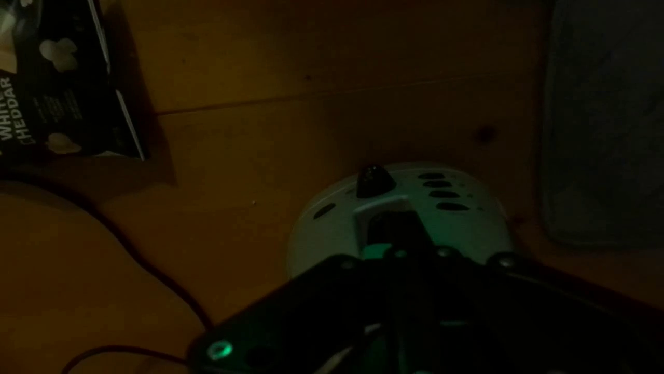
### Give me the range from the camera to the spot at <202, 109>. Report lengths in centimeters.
Looks like 28cm.

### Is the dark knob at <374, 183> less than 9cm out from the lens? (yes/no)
no

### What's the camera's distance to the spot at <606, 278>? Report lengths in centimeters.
Approximately 32cm.

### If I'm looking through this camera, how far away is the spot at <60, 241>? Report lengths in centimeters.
About 32cm from the camera.

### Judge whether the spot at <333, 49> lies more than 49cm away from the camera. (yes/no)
no

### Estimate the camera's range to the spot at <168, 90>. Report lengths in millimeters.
278mm, roughly.

